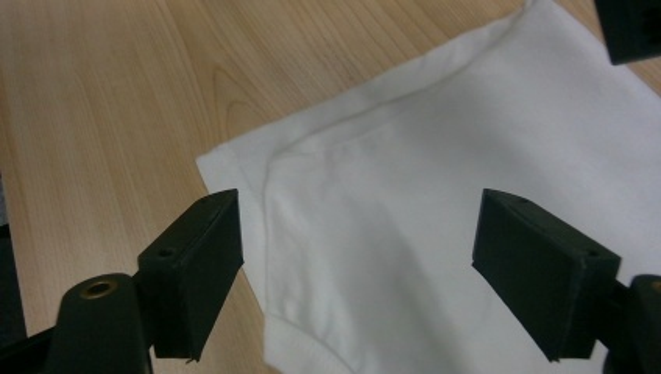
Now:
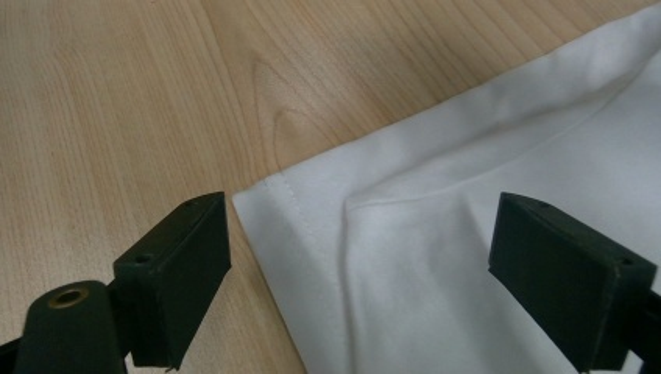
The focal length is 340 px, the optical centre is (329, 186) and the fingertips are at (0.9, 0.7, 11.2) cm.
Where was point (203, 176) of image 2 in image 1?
[178, 148]
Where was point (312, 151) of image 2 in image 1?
[251, 128]
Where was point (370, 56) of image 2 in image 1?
[297, 63]
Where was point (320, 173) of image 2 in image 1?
[255, 142]
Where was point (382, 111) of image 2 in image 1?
[302, 100]
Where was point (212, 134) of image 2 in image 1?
[185, 121]
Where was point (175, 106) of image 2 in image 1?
[159, 102]
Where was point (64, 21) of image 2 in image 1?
[81, 46]
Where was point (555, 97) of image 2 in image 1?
[423, 85]
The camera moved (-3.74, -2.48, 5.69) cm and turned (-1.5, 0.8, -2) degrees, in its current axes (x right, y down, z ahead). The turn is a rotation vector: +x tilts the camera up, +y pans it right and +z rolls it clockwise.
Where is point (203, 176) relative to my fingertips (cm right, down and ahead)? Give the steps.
Same point in image 1: (178, 148)
Lens distortion: small
Corrected for the turn = (178, 148) rotated by (1.5, -0.8, 2) degrees = (173, 133)
Shift in y = 133 - 176 = -43 px
Pixels from centre = 133 - 186 = -53 px
Depth = (focal length * move down - pixels from centre * move ahead) / shift = (340 * (-2.48) - (-53) * 5.69) / (-43) = (-843.2 - (-301.57)) / (-43) = -541.63 / (-43) = 12.6 cm
Right of the camera = (x - centre x) * depth / focal length = (203 - 329) * 12.6 / 340 = -4.7 cm
Down from the camera = (y - centre y) * depth / focal length = (176 - 186) * 12.6 / 340 = -0.4 cm
From the fingertips = (right, down, depth) - fingertips = (-4.7, -0.4, 12.6) - (0.9, 0.7, 11.2) = (-5.6, -1.1, 1.4) cm
Between the fingers? no
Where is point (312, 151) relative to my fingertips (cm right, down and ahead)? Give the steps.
Same point in image 1: (251, 128)
Lens distortion: small
Corrected for the turn = (251, 128) rotated by (1.5, -0.8, 2) degrees = (248, 116)
Shift in x = 248 - 312 = -64 px
Pixels from centre = 248 - 329 = -81 px
Depth = (focal length * move right - pixels from centre * move ahead) / shift = (340 * (-3.74) - (-81) * 5.69) / (-64) = (-1271.6 - (-460.89)) / (-64) = -810.71 / (-64) = 12.7 cm
Right of the camera = (x - centre x) * depth / focal length = (312 - 329) * 12.7 / 340 = -0.6 cm
Down from the camera = (y - centre y) * depth / focal length = (151 - 186) * 12.7 / 340 = -1.3 cm
From the fingertips = (right, down, depth) - fingertips = (-0.6, -1.3, 12.7) - (0.9, 0.7, 11.2) = (-1.5, -2.0, 1.5) cm
Between the fingers? no
